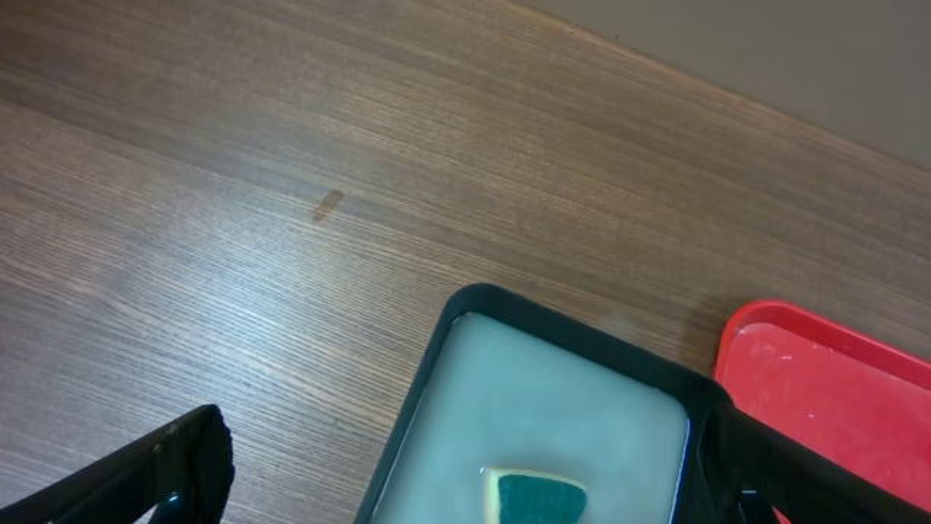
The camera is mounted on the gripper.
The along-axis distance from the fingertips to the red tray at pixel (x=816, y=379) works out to 19.5cm.
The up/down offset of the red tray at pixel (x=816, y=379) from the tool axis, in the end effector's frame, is 15.0cm down.
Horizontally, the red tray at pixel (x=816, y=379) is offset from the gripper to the right.
